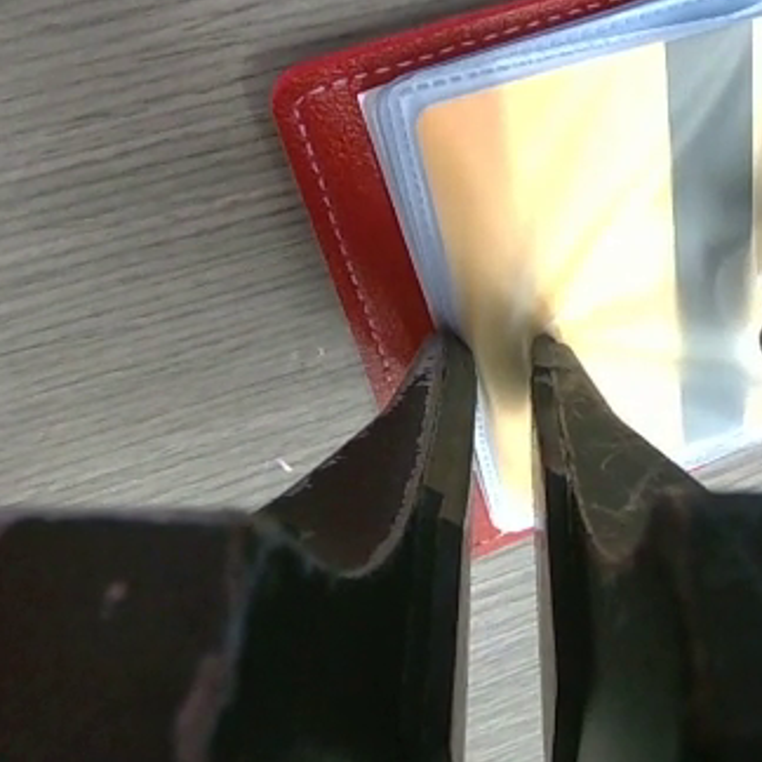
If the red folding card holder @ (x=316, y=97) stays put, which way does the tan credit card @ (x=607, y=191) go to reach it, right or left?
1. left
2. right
1.
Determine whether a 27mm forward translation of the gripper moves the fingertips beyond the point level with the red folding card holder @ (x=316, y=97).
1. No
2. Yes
2.
